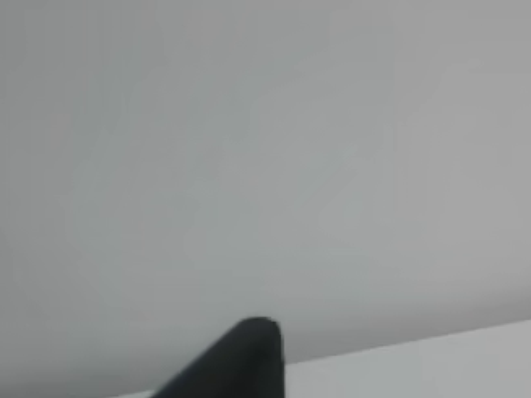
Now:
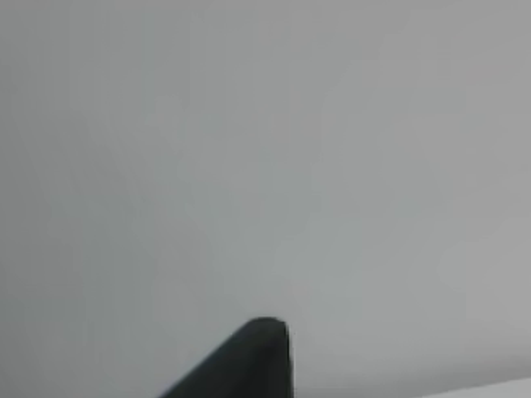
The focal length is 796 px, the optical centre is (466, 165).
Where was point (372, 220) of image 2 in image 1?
[186, 101]
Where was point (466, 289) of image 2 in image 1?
[323, 208]
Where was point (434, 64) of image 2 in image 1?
out of view
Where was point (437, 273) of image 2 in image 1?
[282, 183]
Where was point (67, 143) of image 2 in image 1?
out of view
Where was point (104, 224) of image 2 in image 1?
out of view
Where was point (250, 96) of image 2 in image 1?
out of view
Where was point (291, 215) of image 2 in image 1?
[59, 86]
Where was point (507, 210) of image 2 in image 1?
[380, 97]
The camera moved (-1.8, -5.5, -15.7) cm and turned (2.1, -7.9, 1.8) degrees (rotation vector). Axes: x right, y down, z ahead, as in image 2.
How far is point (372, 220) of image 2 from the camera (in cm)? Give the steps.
Match in image 1: (186, 101)
Lens distortion: small
Without the rotation = (186, 101) rotated by (-2.1, 7.9, -1.8) degrees = (303, 139)
Disparity in y = 139 - 220 = -81 px
Pixels from centre = 139 - 165 = -26 px
Depth = (focal length * move down - pixels from centre * move ahead) / disparity = (796 * (-5.5) - (-26) * (-15.7)) / (-81) = (-4378 - 408.2) / (-81) = -4786.2 / (-81) = 59.1 cm
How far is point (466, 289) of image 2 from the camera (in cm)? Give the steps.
Match in image 1: (323, 208)
Lens distortion: small
Without the rotation = (323, 208) rotated by (-2.1, 7.9, -1.8) degrees = (436, 239)
Disparity in y = 239 - 289 = -50 px
Pixels from centre = 239 - 165 = 74 px
Depth = (focal length * move down - pixels from centre * move ahead) / disparity = (796 * (-5.5) - 74 * (-15.7)) / (-50) = (-4378 - (-1161.8)) / (-50) = -3216.2 / (-50) = 64.3 cm
